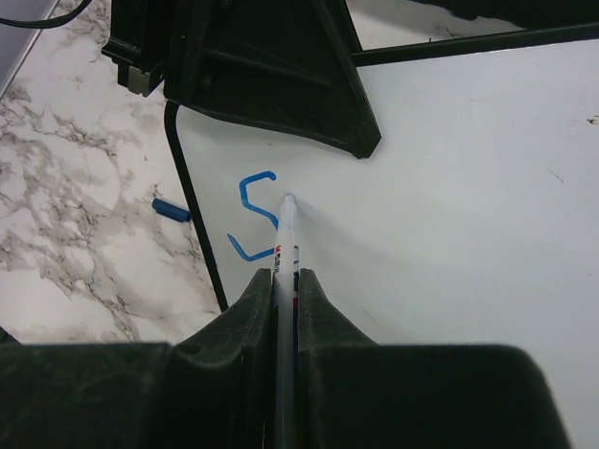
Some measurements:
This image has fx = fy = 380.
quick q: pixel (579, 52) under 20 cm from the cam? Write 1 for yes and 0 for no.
1

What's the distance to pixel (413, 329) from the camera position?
Approximately 20.9 cm.

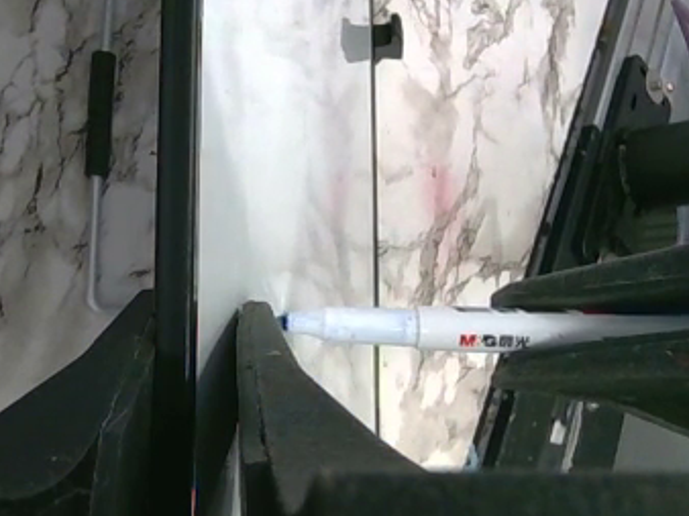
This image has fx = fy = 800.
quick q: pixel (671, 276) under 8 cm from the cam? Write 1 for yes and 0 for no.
0

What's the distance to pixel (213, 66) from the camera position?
Approximately 12.7 cm.

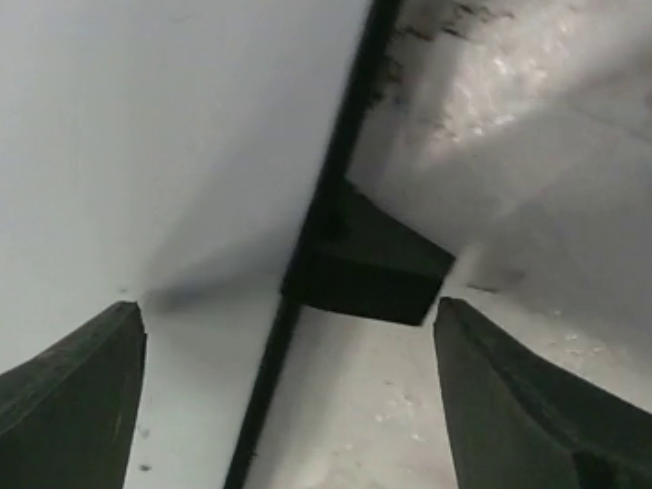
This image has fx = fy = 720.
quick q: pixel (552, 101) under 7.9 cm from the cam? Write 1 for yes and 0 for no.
0

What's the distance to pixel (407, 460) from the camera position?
Approximately 18.9 cm.

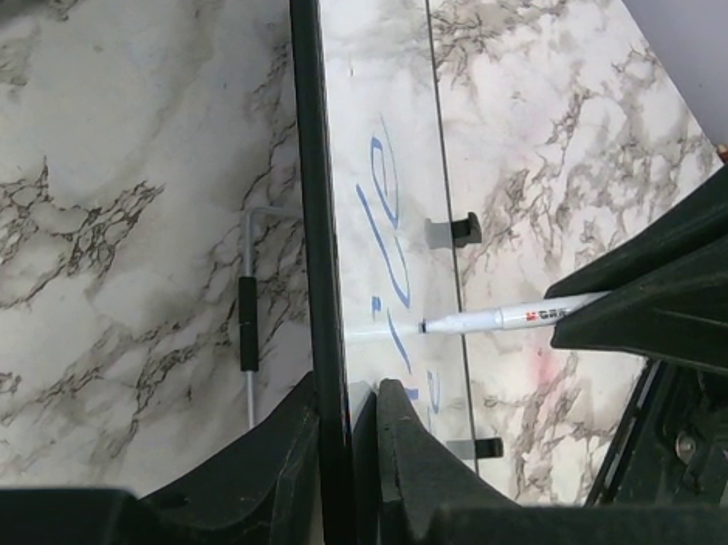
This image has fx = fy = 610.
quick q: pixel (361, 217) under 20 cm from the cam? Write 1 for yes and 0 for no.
1

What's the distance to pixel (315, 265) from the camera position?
Approximately 11.9 cm.

